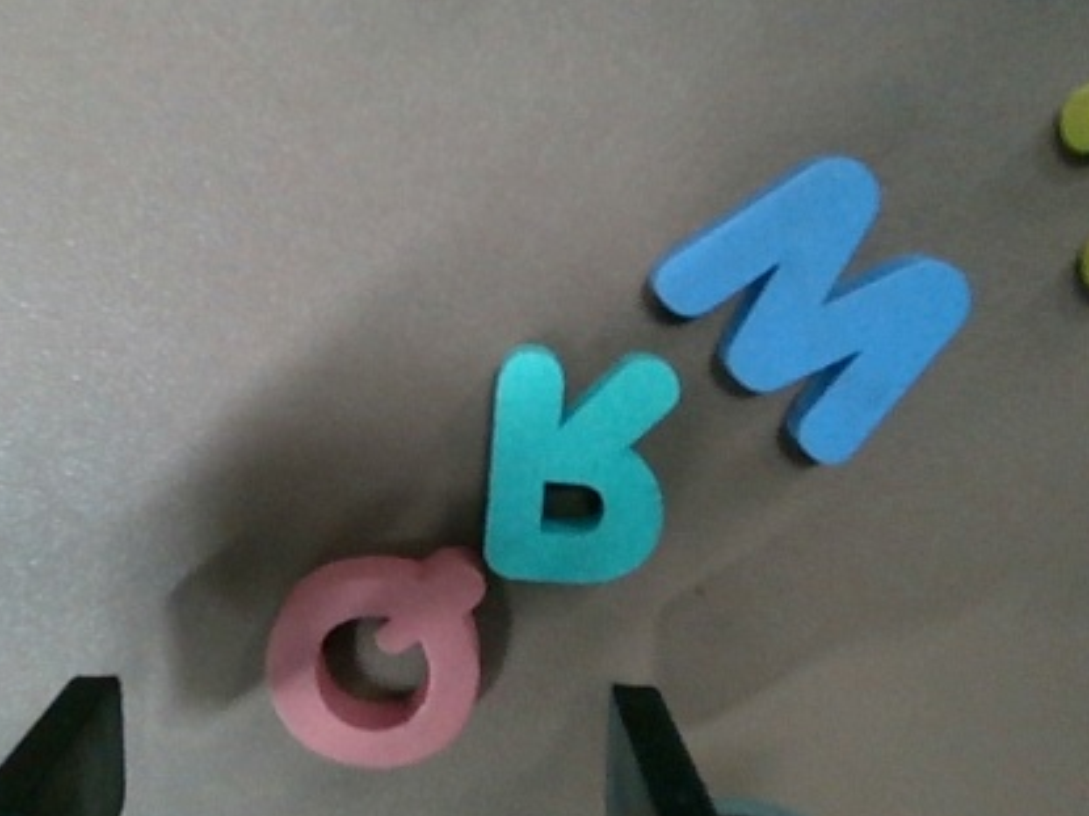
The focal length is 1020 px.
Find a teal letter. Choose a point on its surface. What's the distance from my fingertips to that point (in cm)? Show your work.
Where the fingertips would meet: at (364, 750), depth: about 16.4 cm
Teal letter: at (573, 473), depth: about 14.6 cm
Forward = object depth - fingertip depth = 14.6 - 16.4 = -1.8 cm
Right of the fingertips: about 3.1 cm
Down from the fingertips: about -4.7 cm
Straight-line distance = sqrt(forward^2 + right^2 + down^2) = sqrt((-1.8)^2 + 3.1^2 + (-4.7)^2) = 5.9 cm
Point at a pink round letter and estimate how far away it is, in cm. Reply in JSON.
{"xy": [373, 654], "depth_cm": 16.2}
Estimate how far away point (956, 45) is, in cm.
13.9
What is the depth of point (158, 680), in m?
0.164
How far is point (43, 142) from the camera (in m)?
0.147
